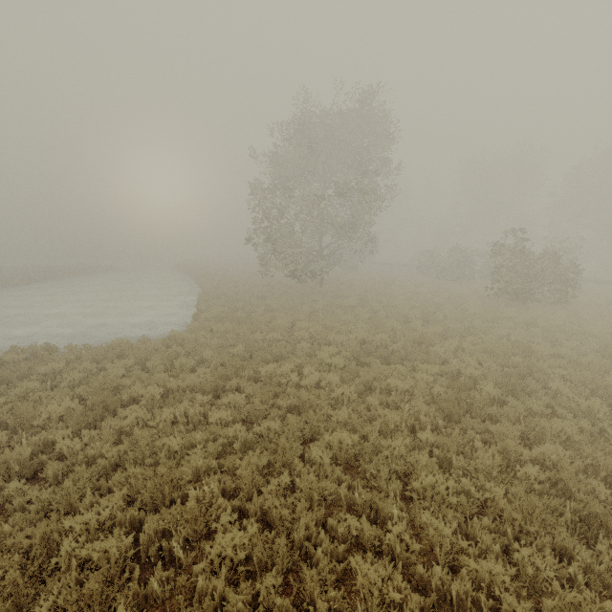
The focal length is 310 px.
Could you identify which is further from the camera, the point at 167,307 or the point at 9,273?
the point at 9,273

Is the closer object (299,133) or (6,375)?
(6,375)

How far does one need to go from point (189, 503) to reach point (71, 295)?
95.2ft

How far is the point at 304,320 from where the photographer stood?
50.5 feet

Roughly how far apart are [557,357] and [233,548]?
12.5 meters

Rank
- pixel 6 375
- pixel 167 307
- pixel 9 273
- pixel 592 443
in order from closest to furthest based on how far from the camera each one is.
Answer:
pixel 592 443
pixel 6 375
pixel 167 307
pixel 9 273

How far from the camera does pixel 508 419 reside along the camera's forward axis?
709 cm

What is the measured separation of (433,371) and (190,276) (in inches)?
1347

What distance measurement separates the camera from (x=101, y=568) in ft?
12.6

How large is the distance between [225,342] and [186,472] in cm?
702

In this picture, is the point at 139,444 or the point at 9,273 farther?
the point at 9,273

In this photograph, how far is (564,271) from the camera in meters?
18.5

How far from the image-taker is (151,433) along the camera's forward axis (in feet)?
21.9

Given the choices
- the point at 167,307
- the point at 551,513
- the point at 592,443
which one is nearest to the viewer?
the point at 551,513

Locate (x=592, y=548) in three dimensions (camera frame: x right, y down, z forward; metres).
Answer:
(4.09, 3.46, 4.37)

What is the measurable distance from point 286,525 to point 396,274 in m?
31.1

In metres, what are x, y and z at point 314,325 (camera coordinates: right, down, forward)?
(0.38, 0.92, 14.34)

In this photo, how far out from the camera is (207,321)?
15922 millimetres

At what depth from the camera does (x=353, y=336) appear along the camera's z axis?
12539 millimetres

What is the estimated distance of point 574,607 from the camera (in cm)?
356

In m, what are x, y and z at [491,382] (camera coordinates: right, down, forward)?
(5.33, 2.18, 8.77)

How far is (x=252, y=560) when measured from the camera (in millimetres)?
4121

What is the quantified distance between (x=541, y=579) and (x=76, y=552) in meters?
5.94
